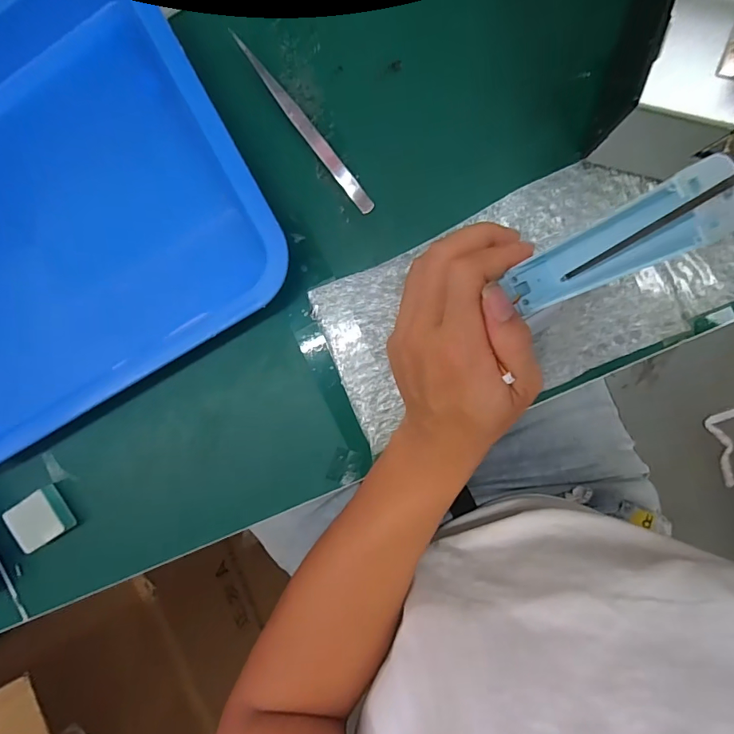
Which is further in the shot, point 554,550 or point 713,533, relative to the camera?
point 713,533

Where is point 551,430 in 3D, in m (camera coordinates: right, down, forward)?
(0.180, 0.062, 0.440)

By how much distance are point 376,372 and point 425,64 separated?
0.668ft

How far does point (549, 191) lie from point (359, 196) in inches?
4.79

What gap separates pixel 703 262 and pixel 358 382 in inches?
9.06

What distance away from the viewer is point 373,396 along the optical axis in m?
0.32

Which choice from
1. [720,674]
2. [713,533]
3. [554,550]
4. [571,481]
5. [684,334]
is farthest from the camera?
[713,533]

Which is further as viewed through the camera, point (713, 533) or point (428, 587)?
point (713, 533)

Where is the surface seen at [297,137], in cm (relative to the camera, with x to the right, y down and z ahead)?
(-4.6, -15.3, 30.2)

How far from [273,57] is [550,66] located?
7.03 inches

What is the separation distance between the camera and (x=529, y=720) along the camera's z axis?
21.2 cm

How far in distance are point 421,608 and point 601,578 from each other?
0.12m

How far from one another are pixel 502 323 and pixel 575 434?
10.86 inches

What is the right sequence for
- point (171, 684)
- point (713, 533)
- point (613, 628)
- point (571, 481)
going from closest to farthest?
1. point (613, 628)
2. point (571, 481)
3. point (171, 684)
4. point (713, 533)

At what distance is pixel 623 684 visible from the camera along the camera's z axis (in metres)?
0.22

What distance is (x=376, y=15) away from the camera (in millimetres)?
295

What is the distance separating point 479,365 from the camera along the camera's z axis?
0.732 ft

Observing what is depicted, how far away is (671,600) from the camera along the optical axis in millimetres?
258

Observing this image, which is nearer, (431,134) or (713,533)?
(431,134)

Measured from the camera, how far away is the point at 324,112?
11.98 inches

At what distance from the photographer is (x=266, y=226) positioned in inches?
11.24

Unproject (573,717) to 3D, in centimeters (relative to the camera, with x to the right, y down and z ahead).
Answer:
(9.6, 16.3, 21.0)

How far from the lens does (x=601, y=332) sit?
11.53 inches
